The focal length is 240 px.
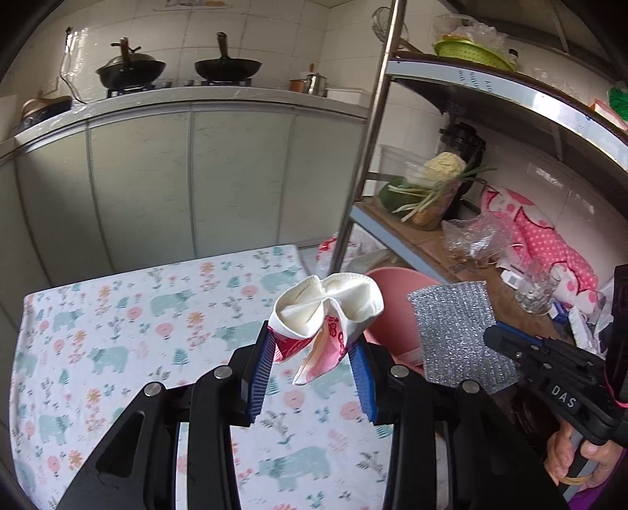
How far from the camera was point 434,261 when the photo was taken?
17.20 inches

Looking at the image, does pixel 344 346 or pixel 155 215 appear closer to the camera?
pixel 344 346

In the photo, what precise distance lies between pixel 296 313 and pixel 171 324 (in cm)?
24.1

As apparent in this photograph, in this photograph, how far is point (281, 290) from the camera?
1.144ft

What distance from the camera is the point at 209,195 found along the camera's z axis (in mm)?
862

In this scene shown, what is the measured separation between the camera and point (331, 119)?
89.7 cm

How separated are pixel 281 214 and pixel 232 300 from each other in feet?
2.719

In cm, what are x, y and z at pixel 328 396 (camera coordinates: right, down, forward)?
(1.7, 13.8, 23.2)

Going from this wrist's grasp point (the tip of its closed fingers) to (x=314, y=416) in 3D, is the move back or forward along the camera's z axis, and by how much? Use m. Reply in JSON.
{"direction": "forward", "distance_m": 0.081}

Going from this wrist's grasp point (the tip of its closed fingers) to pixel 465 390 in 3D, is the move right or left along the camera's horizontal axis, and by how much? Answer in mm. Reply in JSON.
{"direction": "right", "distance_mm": 48}

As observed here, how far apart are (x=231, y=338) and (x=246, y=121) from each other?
31.37 inches

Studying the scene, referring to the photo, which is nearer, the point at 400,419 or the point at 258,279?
the point at 400,419

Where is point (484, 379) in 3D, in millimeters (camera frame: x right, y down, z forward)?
(155, 101, 160)

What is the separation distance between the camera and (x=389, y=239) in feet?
1.725

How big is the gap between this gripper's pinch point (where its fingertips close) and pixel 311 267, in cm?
106.0

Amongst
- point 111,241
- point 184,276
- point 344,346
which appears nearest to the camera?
point 344,346

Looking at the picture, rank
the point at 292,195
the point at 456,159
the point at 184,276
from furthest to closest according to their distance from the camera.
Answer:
1. the point at 292,195
2. the point at 456,159
3. the point at 184,276

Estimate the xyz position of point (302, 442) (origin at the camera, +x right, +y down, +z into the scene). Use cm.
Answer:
(-0.9, 16.7, 18.7)

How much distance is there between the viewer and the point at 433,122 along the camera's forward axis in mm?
704

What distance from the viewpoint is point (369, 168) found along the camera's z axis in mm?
567

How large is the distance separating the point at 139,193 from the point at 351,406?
917 millimetres

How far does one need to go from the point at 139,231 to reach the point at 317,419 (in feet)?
3.057

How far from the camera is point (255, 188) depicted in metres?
0.943

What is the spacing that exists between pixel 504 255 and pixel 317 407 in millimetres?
537

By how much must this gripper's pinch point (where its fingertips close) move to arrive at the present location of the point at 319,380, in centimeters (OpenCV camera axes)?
(0.9, 9.0, 11.6)

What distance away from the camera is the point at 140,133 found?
569mm

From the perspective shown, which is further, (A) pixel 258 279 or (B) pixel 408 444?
(A) pixel 258 279
